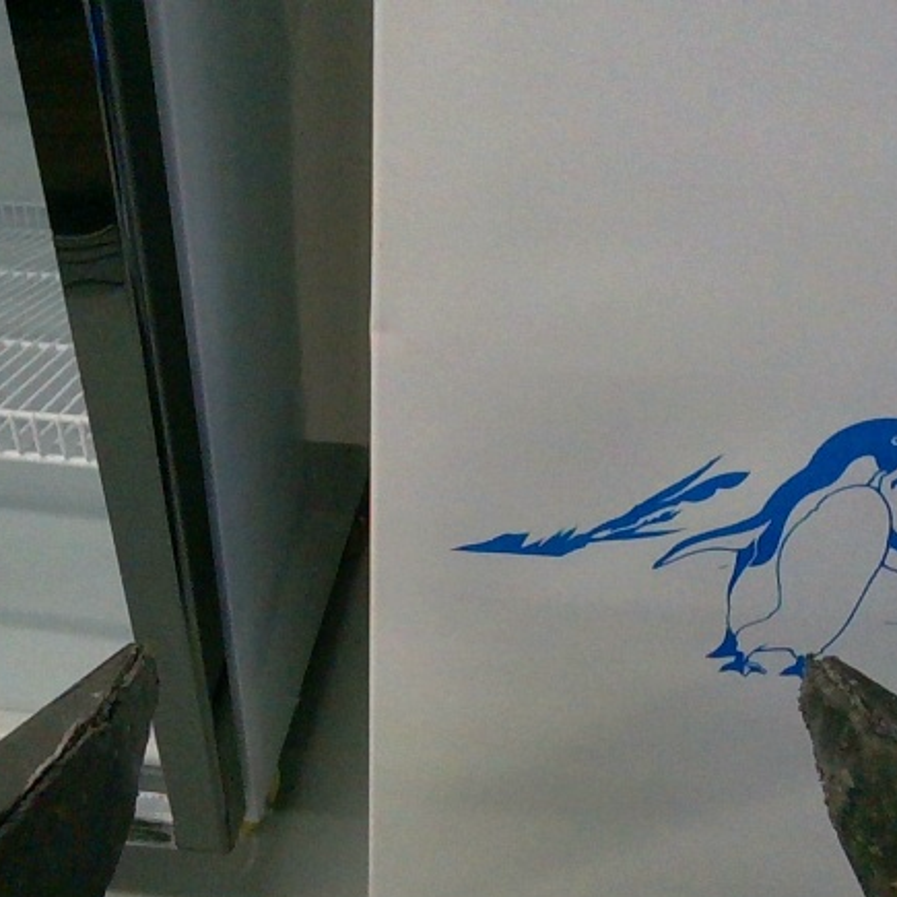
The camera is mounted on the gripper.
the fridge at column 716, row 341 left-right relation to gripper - right
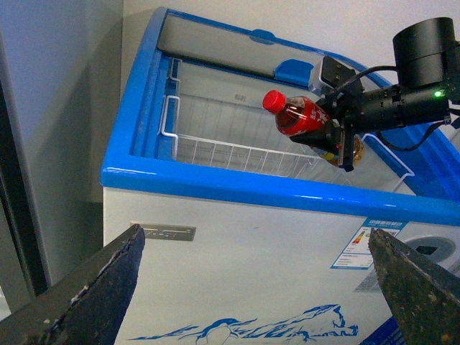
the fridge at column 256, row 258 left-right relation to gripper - right
